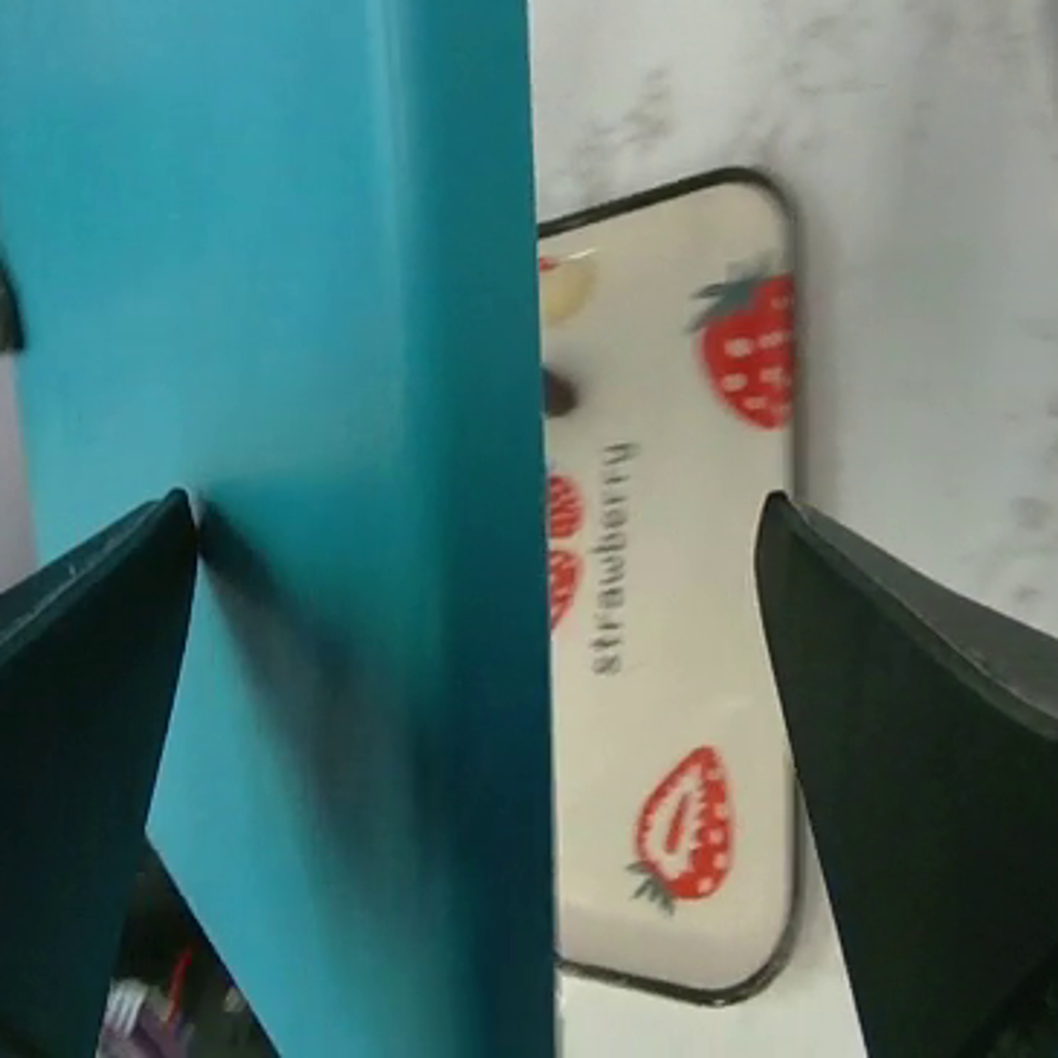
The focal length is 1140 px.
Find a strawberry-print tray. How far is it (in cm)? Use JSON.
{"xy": [671, 297], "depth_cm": 55.0}
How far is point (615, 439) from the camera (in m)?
0.55
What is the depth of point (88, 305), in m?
0.19
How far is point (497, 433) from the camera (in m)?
0.10
